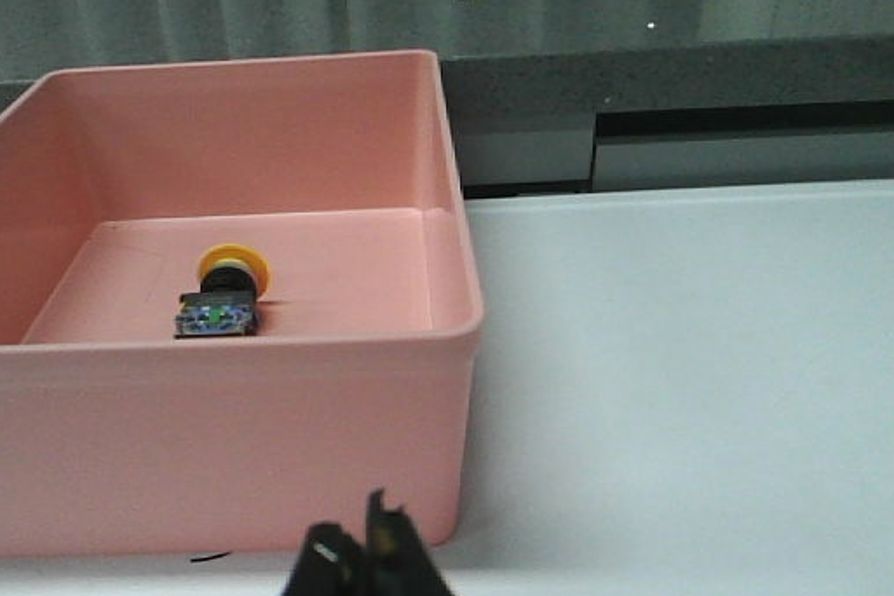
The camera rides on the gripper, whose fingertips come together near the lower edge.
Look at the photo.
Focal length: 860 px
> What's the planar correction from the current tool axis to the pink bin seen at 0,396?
0.116 m to the left, 0.041 m down
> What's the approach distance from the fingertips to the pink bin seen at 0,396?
0.157 m
